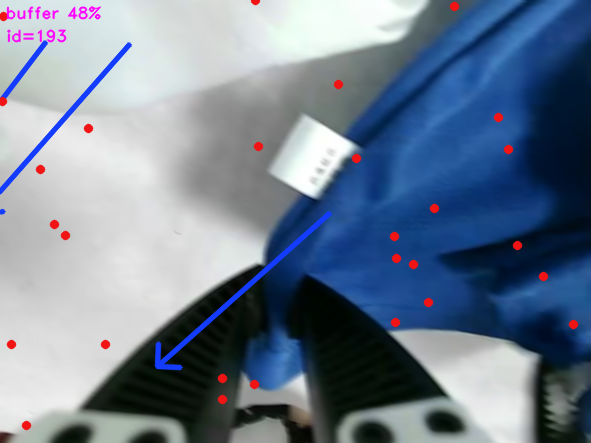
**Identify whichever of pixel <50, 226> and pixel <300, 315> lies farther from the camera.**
pixel <50, 226>

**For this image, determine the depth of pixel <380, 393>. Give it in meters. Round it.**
about 0.09 m

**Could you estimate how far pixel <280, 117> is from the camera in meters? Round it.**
about 0.13 m

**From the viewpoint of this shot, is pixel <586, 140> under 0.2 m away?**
yes

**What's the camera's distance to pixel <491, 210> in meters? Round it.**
about 0.14 m

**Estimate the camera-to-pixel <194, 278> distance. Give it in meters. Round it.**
about 0.18 m

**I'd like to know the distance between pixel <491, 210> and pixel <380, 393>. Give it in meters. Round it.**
about 0.08 m

